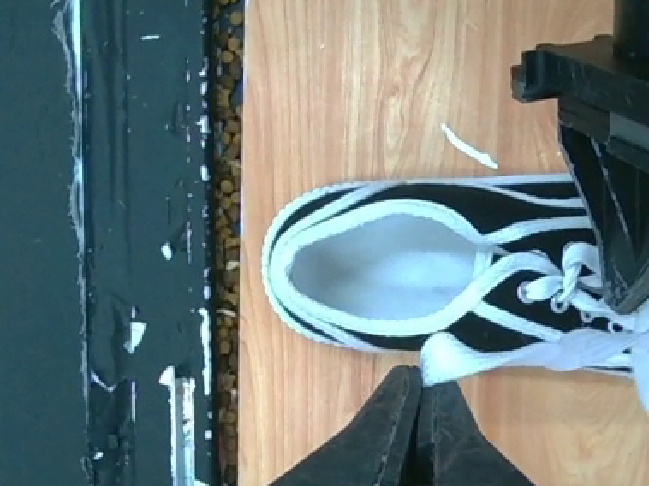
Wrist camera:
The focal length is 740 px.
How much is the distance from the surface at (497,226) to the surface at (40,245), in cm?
Approximately 23.5 cm

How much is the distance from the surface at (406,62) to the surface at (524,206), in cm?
Approximately 11.0 cm

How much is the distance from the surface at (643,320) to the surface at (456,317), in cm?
Approximately 7.9 cm

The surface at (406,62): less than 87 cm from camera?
Yep

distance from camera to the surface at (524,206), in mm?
Approximately 286 mm

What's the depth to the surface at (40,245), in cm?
Approximately 39.4 cm

